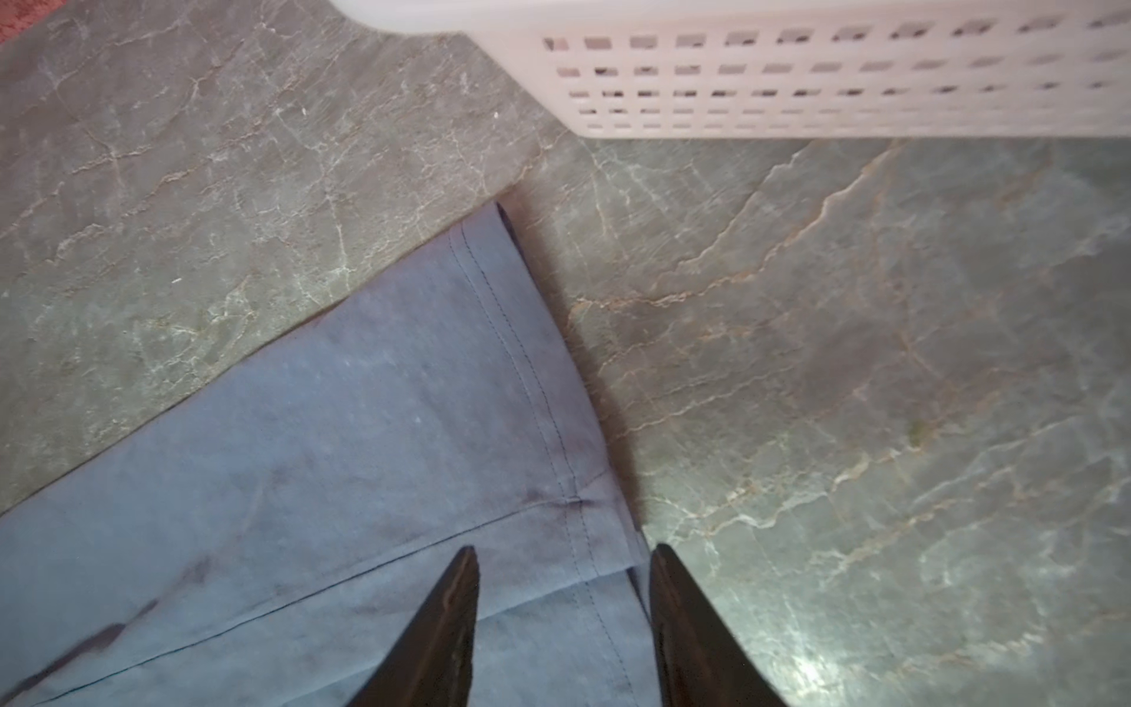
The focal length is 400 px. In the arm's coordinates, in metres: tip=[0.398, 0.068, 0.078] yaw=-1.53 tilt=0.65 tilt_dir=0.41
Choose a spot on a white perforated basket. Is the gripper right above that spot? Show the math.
White perforated basket: at (909, 67)
Going straight down, the gripper lands at: (597, 504)
Offset right in the image ≈ 0.084 m
Offset up in the image ≈ 0.108 m
Image right, in the arm's axes = (cos(yaw), sin(yaw)) = (cos(-1.53), sin(-1.53)) = (0.041, -0.999)
Image up, in the arm's axes = (-sin(yaw), cos(yaw)) = (0.999, 0.041)
Move = offset right * image right + offset up * image up = 0.084 * (0.041, -0.999) + 0.108 * (0.999, 0.041) = (0.111, -0.079) m
Goal = tip + move = (0.398, 0.068) + (0.111, -0.079) = (0.509, -0.011) m
Length of the move = sqrt(0.111^2 + (-0.079)^2) = 0.136 m
Lined up (within 0.02 m)? 0.136 >= 0.02, so no
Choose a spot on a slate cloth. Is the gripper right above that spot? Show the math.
Slate cloth: at (221, 568)
Going straight down, the gripper lands at: (597, 504)
Offset right in the image ≈ -0.183 m
Offset up in the image ≈ -0.037 m
Image right, in the arm's axes = (cos(yaw), sin(yaw)) = (cos(-1.53), sin(-1.53)) = (0.041, -0.999)
Image up, in the arm's axes = (-sin(yaw), cos(yaw)) = (0.999, 0.041)
Move = offset right * image right + offset up * image up = -0.183 * (0.041, -0.999) + (-0.037) * (0.999, 0.041) = (-0.044, 0.181) m
Goal = tip + move = (0.398, 0.068) + (-0.044, 0.181) = (0.354, 0.249) m
Length of the move = sqrt((-0.044)^2 + 0.181^2) = 0.186 m
Lined up (within 0.02 m)? 0.186 >= 0.02, so no
